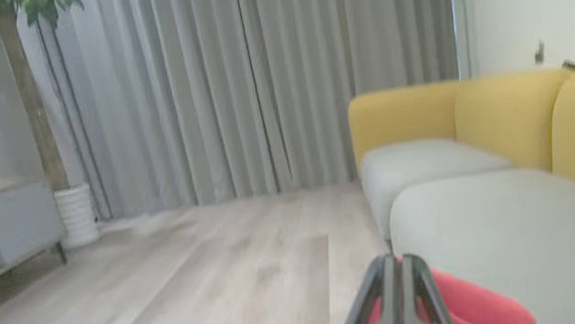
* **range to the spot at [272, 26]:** 3.52 m
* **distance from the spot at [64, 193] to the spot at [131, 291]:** 1.14 m
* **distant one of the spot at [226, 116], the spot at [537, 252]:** the spot at [226, 116]
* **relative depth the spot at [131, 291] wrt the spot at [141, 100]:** -1.60 m
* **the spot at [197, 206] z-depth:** 3.62 m
